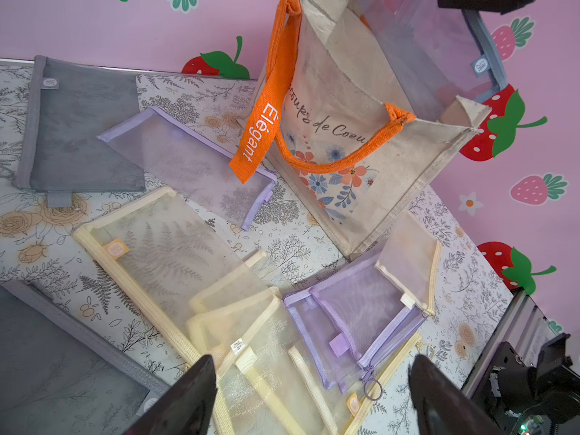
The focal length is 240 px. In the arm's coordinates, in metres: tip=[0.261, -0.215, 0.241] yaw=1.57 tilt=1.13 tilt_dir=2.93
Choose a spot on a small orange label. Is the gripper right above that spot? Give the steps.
Small orange label: pixel (116, 248)
Where the gripper would land: (233, 393)
Error right in the picture ≈ -0.160 m
Error up in the picture ≈ 0.131 m
Picture right, in the arm's axes = (cos(yaw), sin(yaw)) = (cos(1.57), sin(1.57)) = (0.001, 1.000)
Picture up, in the arm's axes = (-sin(yaw), cos(yaw)) = (-1.000, 0.001)
Move = error right × picture right + error up × picture up = -0.160 × (0.001, 1.000) + 0.131 × (-1.000, 0.001) = (-0.131, -0.160) m
Goal = tip + move = (0.261, -0.215) + (-0.131, -0.160) = (0.130, -0.375) m
Distance to move = √((-0.131)² + (-0.160)²) = 0.207 m
Lined up (within 0.02 m)? 0.207 ≥ 0.02, so no
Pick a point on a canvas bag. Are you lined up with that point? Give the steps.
Canvas bag: pixel (355, 175)
Where the gripper would land: (233, 393)
Error right in the picture ≈ 0.102 m
Error up in the picture ≈ 0.234 m
Picture right, in the arm's axes = (cos(yaw), sin(yaw)) = (cos(1.57), sin(1.57)) = (0.001, 1.000)
Picture up, in the arm's axes = (-sin(yaw), cos(yaw)) = (-1.000, 0.001)
Move = error right × picture right + error up × picture up = 0.102 × (0.001, 1.000) + 0.234 × (-1.000, 0.001) = (-0.234, 0.102) m
Goal = tip + move = (0.261, -0.215) + (-0.234, 0.102) = (0.027, -0.113) m
Distance to move = √((-0.234)² + 0.102²) = 0.255 m
Lined up (within 0.02 m)? 0.255 ≥ 0.02, so no
